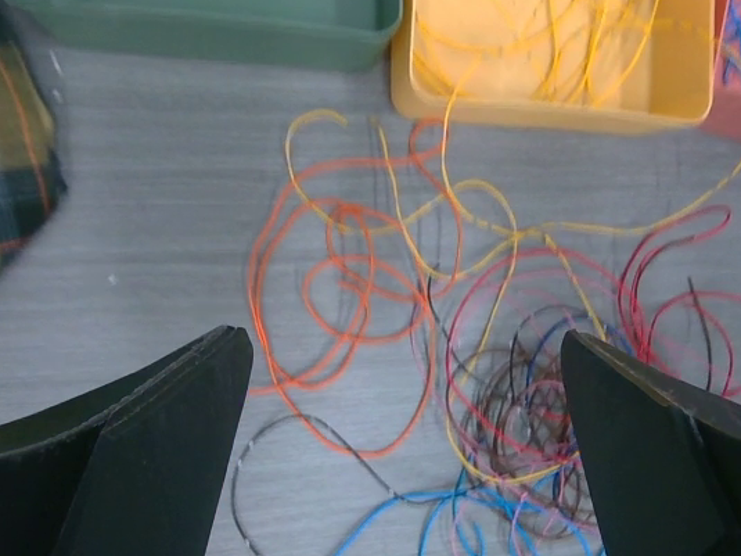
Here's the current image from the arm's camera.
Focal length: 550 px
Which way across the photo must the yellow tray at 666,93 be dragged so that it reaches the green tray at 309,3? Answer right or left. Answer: left
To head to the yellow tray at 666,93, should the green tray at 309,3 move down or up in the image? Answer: down
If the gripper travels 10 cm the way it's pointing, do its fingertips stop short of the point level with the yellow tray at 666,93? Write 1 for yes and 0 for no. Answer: 1
